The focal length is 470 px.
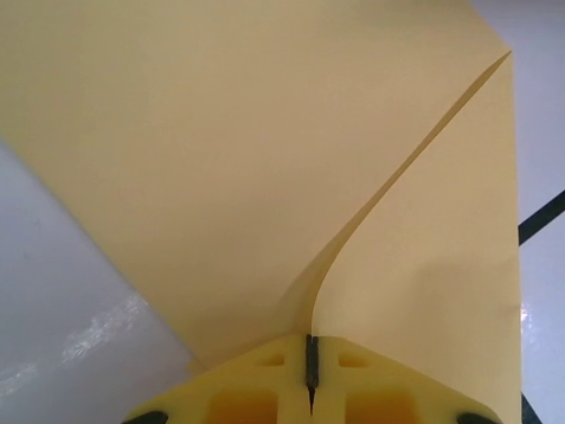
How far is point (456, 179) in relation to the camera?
102mm

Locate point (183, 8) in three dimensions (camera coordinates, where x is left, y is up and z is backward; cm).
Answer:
(2.1, 4.3, -9.7)

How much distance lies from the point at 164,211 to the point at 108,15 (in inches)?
1.64

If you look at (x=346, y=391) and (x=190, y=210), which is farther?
(x=190, y=210)

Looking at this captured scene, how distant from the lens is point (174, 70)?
9.6 cm

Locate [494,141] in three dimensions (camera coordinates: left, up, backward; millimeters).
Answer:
(-48, 16, -104)

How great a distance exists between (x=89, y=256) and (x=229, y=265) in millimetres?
27

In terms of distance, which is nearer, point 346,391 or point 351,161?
point 346,391

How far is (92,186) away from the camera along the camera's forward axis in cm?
9.4

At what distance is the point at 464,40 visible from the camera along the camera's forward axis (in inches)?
4.11

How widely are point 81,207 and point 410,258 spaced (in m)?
0.068

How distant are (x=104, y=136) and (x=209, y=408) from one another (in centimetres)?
5.6

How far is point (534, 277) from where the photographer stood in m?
0.104

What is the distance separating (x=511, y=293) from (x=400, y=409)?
47 mm

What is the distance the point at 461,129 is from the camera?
0.103 meters

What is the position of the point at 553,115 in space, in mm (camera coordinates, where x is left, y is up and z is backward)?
(-64, 23, -107)

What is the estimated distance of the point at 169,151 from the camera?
3.77 inches

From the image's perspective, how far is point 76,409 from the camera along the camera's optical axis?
0.303 ft

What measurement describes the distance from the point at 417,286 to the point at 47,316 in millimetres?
74

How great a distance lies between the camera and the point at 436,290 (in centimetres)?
10.0
